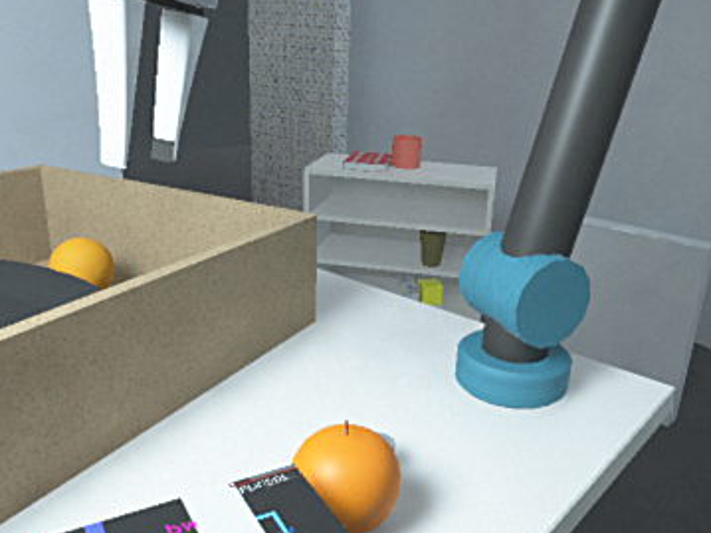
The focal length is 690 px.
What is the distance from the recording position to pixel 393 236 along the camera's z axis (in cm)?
233.5

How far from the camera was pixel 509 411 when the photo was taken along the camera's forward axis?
1.935 ft

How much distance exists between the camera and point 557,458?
1.719ft

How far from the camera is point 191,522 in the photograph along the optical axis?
0.35 m

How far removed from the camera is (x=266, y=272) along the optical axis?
2.153ft

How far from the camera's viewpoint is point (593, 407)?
1.968 feet

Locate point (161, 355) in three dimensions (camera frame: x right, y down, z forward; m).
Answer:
(-0.151, 0.070, 0.548)

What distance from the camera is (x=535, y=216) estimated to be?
1.866ft

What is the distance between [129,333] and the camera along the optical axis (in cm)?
51.4

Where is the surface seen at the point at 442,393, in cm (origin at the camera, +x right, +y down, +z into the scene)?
(7.9, 11.5, 61.6)

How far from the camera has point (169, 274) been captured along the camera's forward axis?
53.9 cm

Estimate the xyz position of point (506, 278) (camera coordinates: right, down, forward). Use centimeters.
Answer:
(12.6, 1.1, 57.1)
